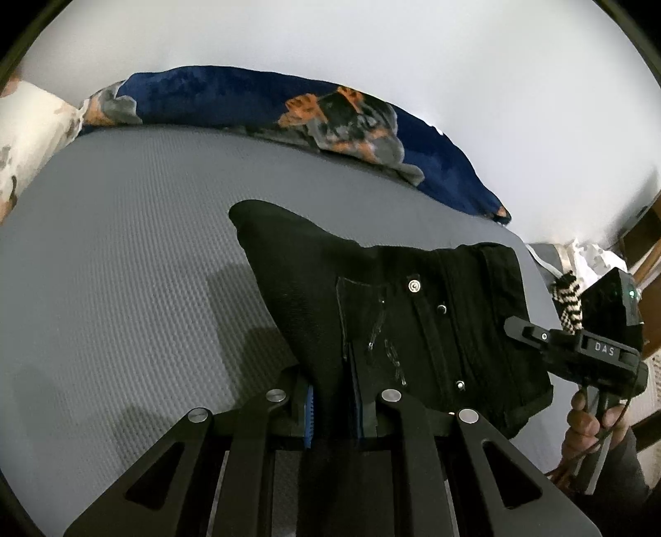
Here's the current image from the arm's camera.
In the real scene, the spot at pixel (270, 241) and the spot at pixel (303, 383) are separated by 8 centimetres, point to point.
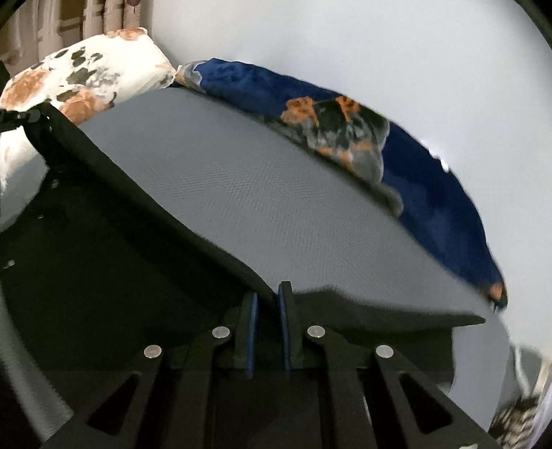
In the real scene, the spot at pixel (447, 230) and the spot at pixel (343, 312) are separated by 27 centimetres, point to point.
